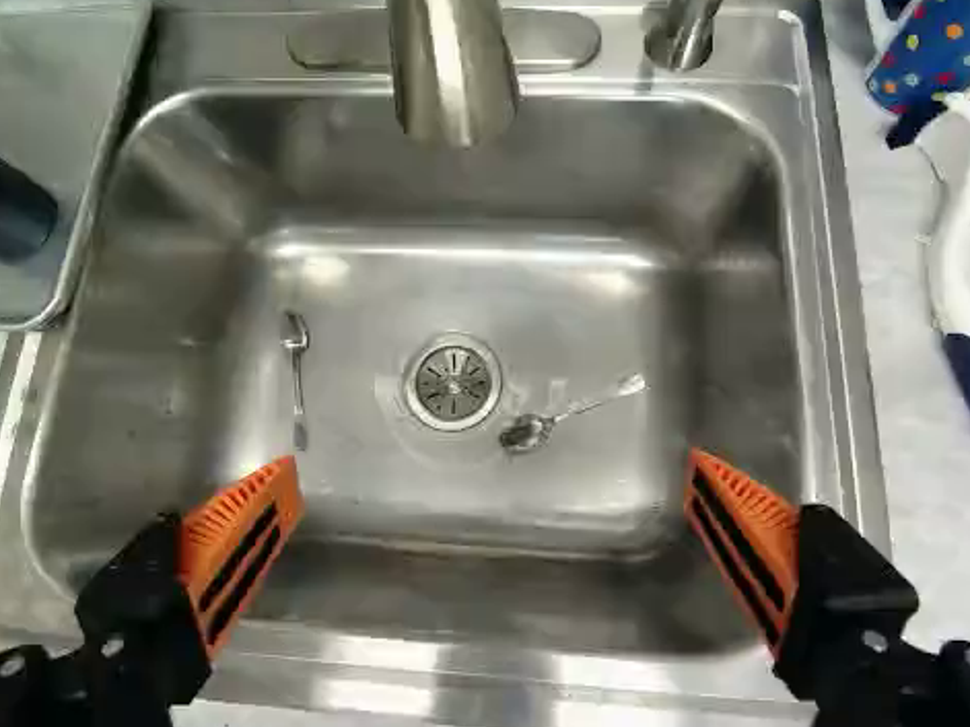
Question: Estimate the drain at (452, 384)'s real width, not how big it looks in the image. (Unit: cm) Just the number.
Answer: 11.2

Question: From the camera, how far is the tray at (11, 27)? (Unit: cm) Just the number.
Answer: 44.2

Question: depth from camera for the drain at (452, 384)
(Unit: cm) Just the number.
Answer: 57.6

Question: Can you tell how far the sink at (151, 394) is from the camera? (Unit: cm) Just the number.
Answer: 43.9

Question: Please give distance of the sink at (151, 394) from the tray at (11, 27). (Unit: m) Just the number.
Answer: 0.368

